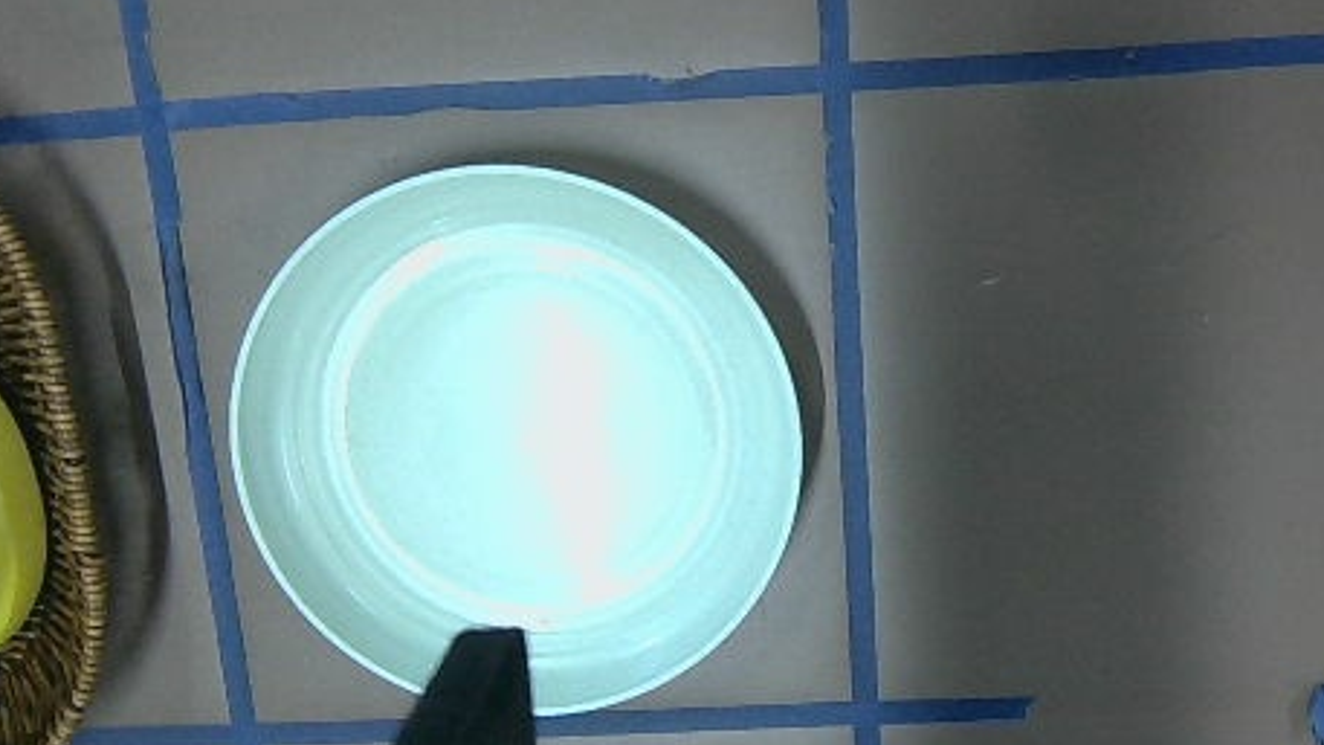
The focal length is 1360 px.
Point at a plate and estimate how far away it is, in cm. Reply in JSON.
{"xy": [514, 395], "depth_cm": 47.9}
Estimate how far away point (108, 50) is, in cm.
46.2
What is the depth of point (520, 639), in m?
0.143
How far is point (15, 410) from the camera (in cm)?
47.6
